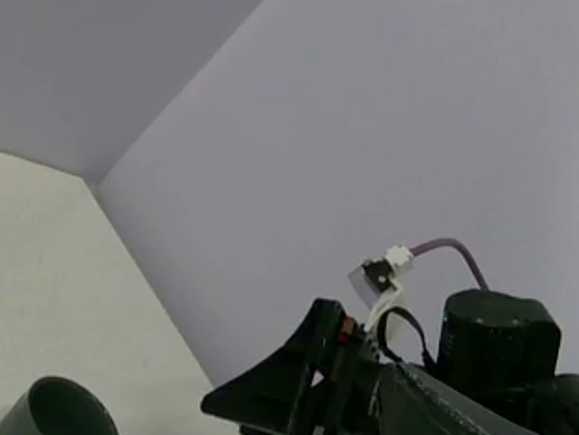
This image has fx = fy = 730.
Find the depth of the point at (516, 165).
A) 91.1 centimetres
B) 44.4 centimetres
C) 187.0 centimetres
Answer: A
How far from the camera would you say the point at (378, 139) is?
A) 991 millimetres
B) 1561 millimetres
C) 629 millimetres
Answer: A
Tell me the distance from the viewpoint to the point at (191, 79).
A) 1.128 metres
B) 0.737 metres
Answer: A
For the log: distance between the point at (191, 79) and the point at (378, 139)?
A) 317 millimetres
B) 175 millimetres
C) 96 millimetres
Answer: A
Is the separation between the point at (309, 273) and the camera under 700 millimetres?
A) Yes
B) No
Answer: B
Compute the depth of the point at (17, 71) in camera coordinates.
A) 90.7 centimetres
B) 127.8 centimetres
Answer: A
